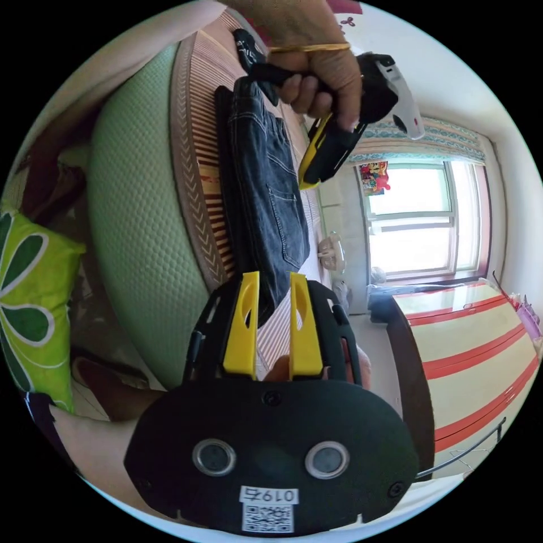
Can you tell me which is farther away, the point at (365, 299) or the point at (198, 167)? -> point at (365, 299)
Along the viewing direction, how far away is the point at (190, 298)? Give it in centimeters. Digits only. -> 19.9
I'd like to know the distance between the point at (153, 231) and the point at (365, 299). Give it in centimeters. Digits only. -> 314.7
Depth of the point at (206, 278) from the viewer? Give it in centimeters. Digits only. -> 21.5
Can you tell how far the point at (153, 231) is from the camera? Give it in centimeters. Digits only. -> 15.8
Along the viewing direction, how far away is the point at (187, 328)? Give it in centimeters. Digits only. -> 19.8
